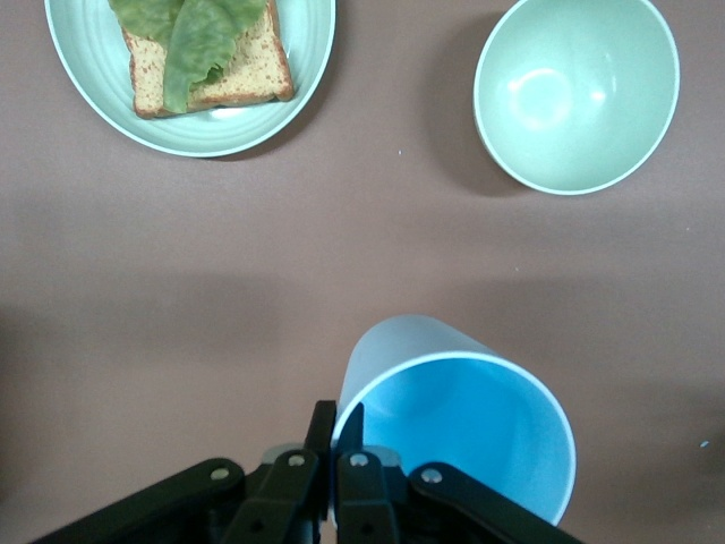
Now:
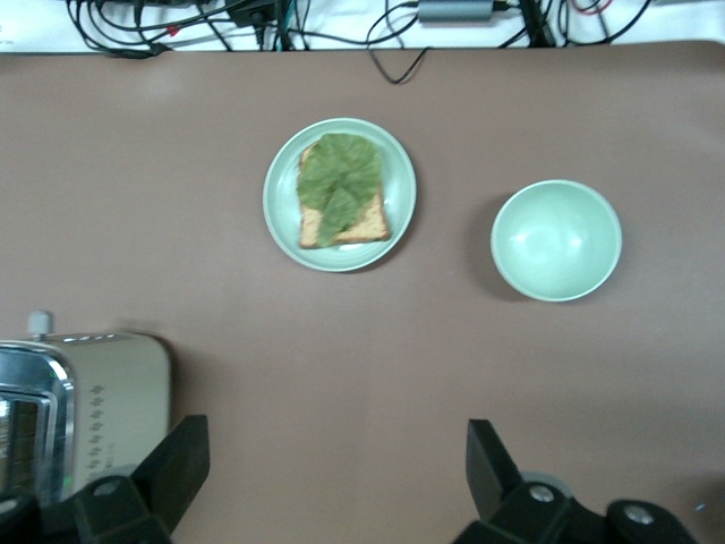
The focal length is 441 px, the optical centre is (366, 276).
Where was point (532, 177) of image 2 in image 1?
out of view
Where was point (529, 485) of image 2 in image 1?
on the gripper
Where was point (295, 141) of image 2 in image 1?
out of view
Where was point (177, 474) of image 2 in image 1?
on the gripper
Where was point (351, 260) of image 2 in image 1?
[233, 136]
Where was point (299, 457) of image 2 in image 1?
[186, 441]
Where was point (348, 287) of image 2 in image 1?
[232, 183]
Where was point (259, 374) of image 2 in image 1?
[104, 330]
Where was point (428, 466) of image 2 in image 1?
hidden
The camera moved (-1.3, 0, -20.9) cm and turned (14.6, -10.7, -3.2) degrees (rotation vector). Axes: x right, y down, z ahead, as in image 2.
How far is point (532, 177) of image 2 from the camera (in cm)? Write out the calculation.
In image 1: out of view, so can't triangulate
Estimated depth ≈ 54.3 cm
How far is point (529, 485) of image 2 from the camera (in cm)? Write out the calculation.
In image 1: it moves with the camera, so can't triangulate
Estimated depth ≈ 10.9 cm
